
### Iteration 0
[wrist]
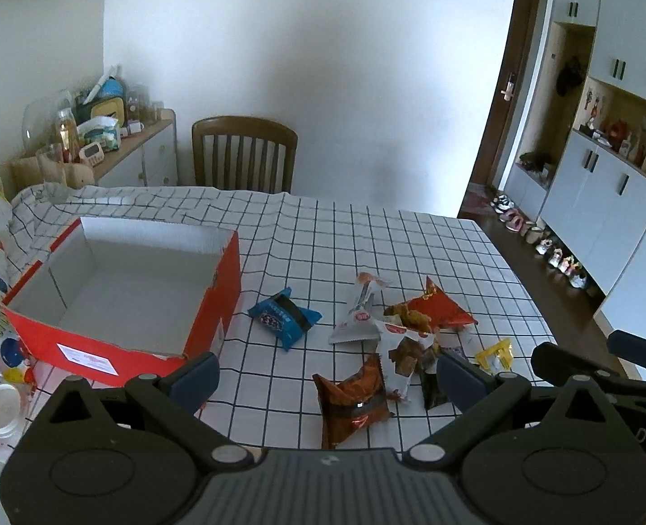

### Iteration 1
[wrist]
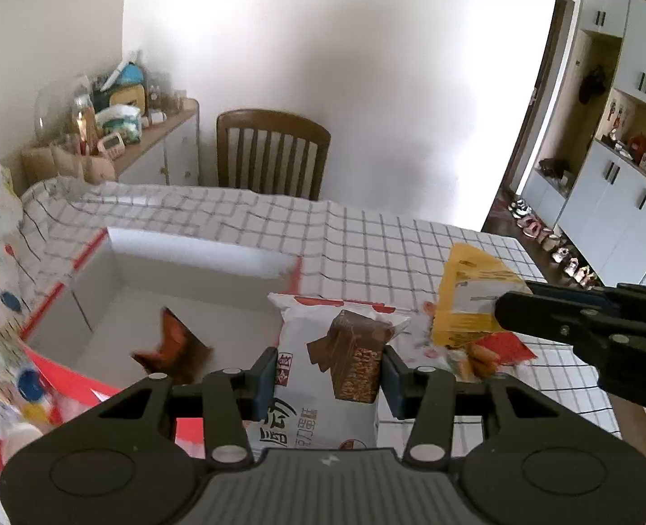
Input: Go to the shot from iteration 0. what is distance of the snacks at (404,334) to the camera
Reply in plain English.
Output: The snacks at (404,334) sits 39.2cm from the camera.
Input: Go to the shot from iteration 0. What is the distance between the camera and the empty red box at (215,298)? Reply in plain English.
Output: The empty red box at (215,298) sits 36.7cm from the camera.
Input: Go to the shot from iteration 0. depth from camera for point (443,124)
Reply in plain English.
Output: The distance from the camera to point (443,124) is 123.5cm.
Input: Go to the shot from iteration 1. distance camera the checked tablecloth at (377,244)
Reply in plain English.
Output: Seen from the camera, the checked tablecloth at (377,244) lies at a depth of 61.9cm.
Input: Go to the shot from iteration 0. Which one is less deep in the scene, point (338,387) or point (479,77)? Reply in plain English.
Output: Looking at point (338,387) and point (479,77), the camera sits closer to point (338,387).
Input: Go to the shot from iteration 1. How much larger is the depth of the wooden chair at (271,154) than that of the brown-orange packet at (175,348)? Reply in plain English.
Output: The camera's distance to the wooden chair at (271,154) is greater than its distance to the brown-orange packet at (175,348) by 92.3cm.
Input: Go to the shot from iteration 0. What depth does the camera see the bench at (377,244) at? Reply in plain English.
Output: The camera sees the bench at (377,244) at a depth of 64.0cm.
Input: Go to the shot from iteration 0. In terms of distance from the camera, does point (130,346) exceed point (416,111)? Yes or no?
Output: no
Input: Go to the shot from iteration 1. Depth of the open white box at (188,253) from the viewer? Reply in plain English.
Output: The z-distance from the camera to the open white box at (188,253) is 40.5cm.
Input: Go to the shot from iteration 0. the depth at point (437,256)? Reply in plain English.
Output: Point (437,256) is at a depth of 63.4cm.
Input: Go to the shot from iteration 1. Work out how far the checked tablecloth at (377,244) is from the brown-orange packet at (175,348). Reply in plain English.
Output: The brown-orange packet at (175,348) lies at a distance from the checked tablecloth at (377,244) of about 41.1cm.
